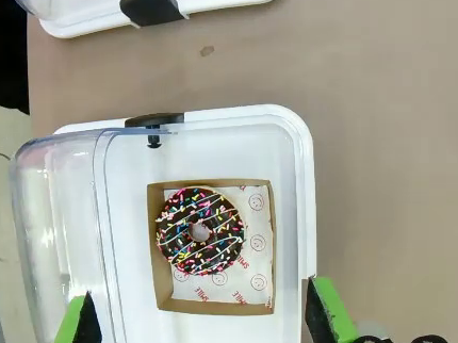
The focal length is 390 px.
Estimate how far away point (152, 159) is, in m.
0.42
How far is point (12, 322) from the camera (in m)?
1.69
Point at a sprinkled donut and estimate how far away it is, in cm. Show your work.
Pixel: (201, 230)
Opposite edges: (157, 231), (243, 231)
Size in pixels = 243 - 157 = 86 px
Actual size: about 8.8 cm
Depth = focal length * actual size / size in pixels = 390 * 8.8 / 86 = 39.9 cm
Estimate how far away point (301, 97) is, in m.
0.38
